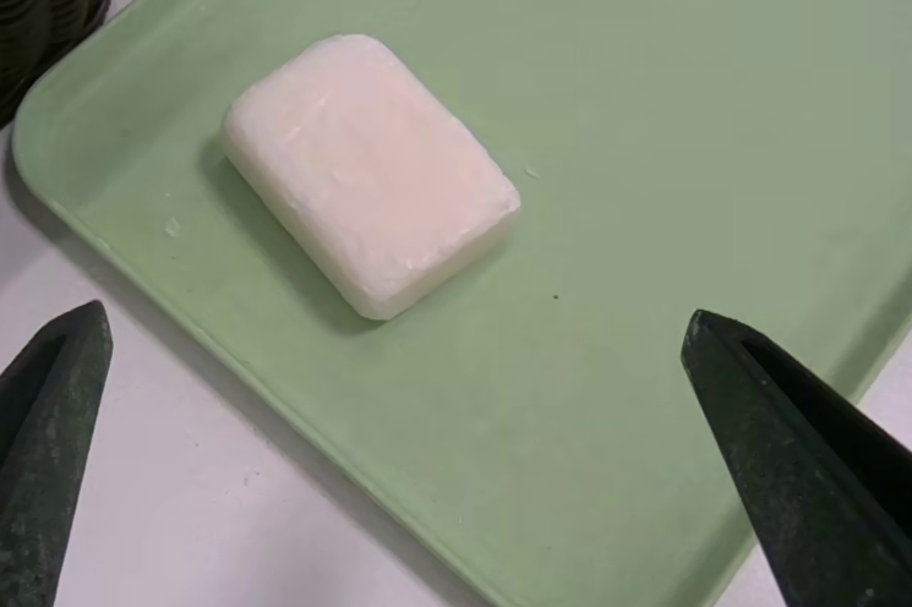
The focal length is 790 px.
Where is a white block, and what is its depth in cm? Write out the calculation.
Pixel: (371, 171)
Endpoints: (283, 66), (455, 272)
Apparent size = sqrt((455 - 283)^2 + (272 - 66)^2) = 268 px
Physical size ≈ 8.5 cm
Distance from the camera = focal length * physical size / apparent size = 790 * 8.5 / 268 = 25.1 cm
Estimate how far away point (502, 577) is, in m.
0.223
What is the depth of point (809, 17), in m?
0.288
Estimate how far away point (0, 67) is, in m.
0.247
